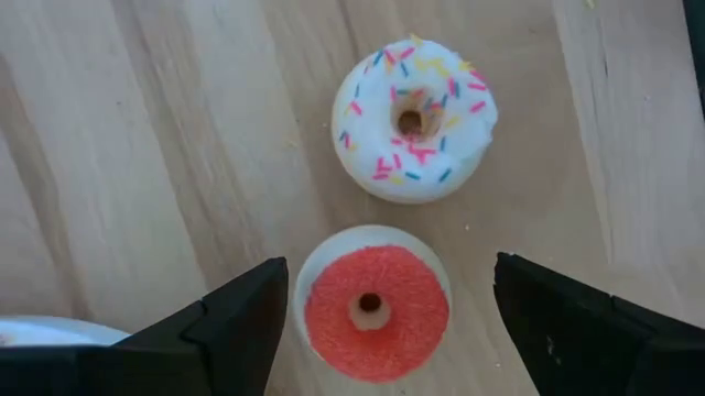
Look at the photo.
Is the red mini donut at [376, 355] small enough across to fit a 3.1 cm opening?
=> No
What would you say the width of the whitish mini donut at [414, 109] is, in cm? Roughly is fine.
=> 5 cm
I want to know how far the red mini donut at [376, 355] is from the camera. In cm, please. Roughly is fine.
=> 11 cm
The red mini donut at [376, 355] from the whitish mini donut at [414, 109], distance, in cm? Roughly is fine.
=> 8 cm
